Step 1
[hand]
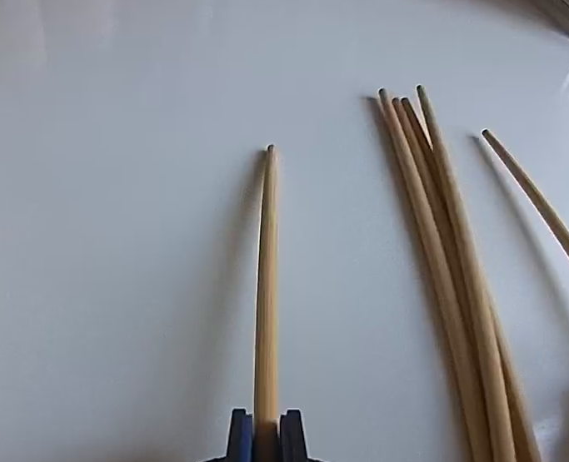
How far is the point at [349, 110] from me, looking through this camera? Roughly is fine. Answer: Approx. 25 cm
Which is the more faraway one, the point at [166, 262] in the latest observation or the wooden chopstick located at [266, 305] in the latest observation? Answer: The point at [166, 262] in the latest observation
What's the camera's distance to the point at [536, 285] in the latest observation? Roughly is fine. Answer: Approx. 20 cm
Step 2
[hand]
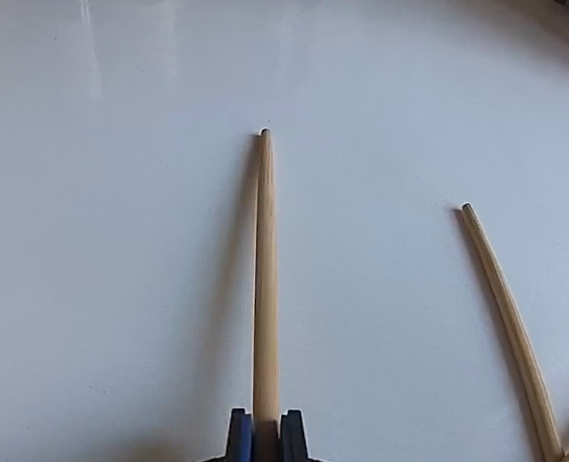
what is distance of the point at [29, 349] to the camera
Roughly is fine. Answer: Approx. 15 cm
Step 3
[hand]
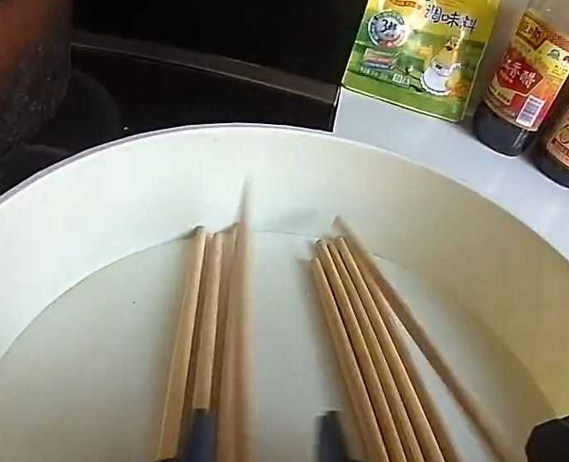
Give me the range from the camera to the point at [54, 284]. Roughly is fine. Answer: Approx. 19 cm
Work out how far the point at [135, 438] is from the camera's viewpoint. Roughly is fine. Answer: Approx. 16 cm
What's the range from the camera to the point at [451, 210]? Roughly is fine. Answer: Approx. 24 cm
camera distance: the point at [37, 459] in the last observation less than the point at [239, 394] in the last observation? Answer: Yes
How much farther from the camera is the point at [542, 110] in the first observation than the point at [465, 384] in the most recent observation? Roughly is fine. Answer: 8 cm
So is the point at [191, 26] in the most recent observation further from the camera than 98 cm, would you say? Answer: No
